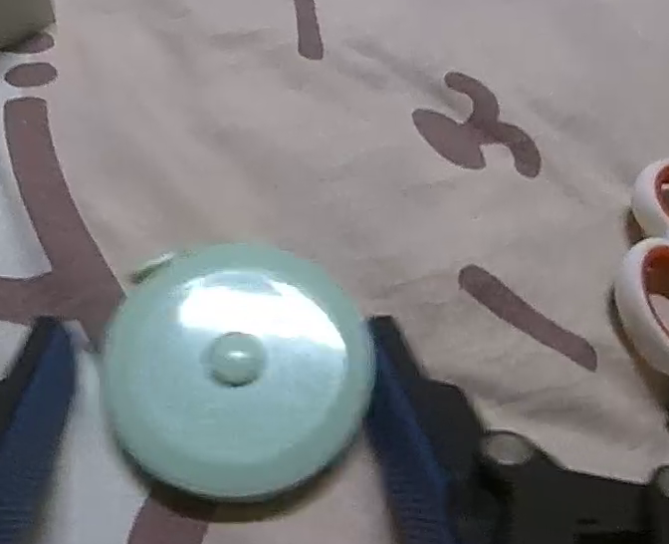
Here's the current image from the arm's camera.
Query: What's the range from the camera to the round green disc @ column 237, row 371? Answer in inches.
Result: Approx. 4.0 in
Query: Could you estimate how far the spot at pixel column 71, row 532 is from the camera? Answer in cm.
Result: Approx. 9.1 cm
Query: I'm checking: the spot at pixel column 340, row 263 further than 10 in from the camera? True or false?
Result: False
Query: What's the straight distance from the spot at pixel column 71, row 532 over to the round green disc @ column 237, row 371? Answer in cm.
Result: Approx. 4.1 cm
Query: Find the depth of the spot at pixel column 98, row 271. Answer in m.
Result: Approx. 0.120 m
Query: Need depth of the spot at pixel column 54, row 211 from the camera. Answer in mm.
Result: Approx. 124 mm
